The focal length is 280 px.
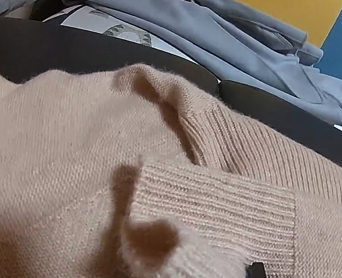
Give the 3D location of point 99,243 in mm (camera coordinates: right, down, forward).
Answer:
(-31, 41, 105)

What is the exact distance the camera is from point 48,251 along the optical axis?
0.319 feet

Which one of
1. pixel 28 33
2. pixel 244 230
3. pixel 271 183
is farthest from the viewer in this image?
pixel 28 33

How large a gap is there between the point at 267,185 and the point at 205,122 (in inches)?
2.15

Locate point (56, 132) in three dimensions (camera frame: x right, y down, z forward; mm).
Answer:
(-64, -7, 145)

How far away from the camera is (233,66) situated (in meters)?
0.562

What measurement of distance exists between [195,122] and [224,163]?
1.23 inches

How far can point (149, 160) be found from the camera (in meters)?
0.135

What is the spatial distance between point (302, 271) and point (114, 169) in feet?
0.350

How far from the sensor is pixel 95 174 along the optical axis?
0.132 m

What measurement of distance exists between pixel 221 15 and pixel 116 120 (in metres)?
0.604

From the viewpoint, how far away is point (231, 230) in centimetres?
11.9

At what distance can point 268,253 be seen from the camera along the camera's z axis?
0.115 metres

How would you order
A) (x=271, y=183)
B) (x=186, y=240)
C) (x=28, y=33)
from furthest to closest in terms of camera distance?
1. (x=28, y=33)
2. (x=271, y=183)
3. (x=186, y=240)

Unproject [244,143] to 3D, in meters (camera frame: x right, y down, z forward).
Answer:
(0.045, 0.002, 0.166)

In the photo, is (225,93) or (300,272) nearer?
(300,272)

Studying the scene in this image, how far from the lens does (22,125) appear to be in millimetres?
141

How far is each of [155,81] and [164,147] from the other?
0.049 metres

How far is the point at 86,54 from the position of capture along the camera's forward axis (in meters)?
0.258

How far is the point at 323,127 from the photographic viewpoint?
1.018ft

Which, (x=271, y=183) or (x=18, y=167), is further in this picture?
(x=271, y=183)

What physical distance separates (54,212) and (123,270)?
0.041 metres

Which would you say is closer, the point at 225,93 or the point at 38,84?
the point at 38,84
